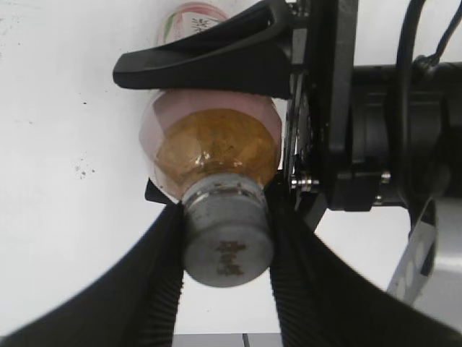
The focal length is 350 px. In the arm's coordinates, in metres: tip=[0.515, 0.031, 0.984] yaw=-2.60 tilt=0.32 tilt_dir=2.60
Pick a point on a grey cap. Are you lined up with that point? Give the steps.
Grey cap: at (228, 243)
Where the gripper would land: (229, 234)
Gap right in the image ≈ -0.003 m
Gap up in the image ≈ 0.013 m (measured in the arm's xy plane; from this camera angle, the point appears below the landing spot)
Image right, in the arm's axes = (cos(yaw), sin(yaw)) = (cos(-2.60), sin(-2.60)) = (-0.857, -0.516)
Image up, in the arm's axes = (-sin(yaw), cos(yaw)) = (0.516, -0.857)
Move = gap right × image right + gap up × image up = -0.003 × (-0.857, -0.516) + 0.013 × (0.516, -0.857) = (0.009, -0.010) m
Target = tip + move = (0.515, 0.031) + (0.009, -0.010) = (0.524, 0.021) m
Length of the move = √(0.009² + (-0.010)²) = 0.013 m
Lined up (within 0.02 m)? 0.013 < 0.02, so yes
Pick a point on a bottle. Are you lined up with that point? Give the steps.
Bottle: at (211, 142)
Where the gripper would land: (229, 234)
Gap right in the image ≈ -0.003 m
Gap up in the image ≈ 0.019 m
Image right, in the arm's axes = (cos(yaw), sin(yaw)) = (cos(-2.60), sin(-2.60)) = (-0.857, -0.516)
Image up, in the arm's axes = (-sin(yaw), cos(yaw)) = (0.516, -0.857)
Move = gap right × image right + gap up × image up = -0.003 × (-0.857, -0.516) + 0.019 × (0.516, -0.857) = (0.012, -0.015) m
Target = tip + move = (0.515, 0.031) + (0.012, -0.015) = (0.527, 0.016) m
Length of the move = √(0.012² + (-0.015)²) = 0.019 m
Lined up (within 0.02 m)? 0.019 < 0.02, so yes
